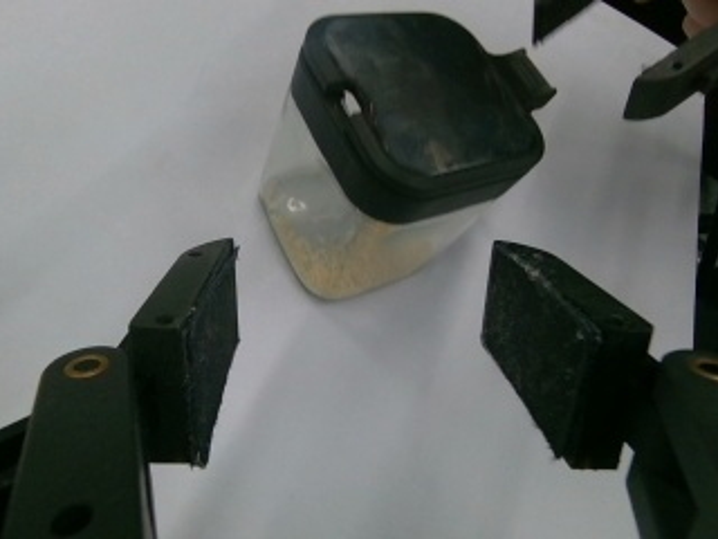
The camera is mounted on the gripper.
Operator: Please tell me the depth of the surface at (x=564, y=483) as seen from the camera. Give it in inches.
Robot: 8.6 inches.
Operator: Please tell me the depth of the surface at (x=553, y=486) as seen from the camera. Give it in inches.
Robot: 8.5 inches.
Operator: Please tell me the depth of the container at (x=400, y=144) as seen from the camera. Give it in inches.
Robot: 6.1 inches.
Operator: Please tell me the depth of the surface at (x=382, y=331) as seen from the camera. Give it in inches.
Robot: 8.6 inches.
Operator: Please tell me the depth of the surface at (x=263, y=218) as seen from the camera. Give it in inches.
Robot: 8.7 inches.
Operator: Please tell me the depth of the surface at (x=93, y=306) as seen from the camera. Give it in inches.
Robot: 7.0 inches.
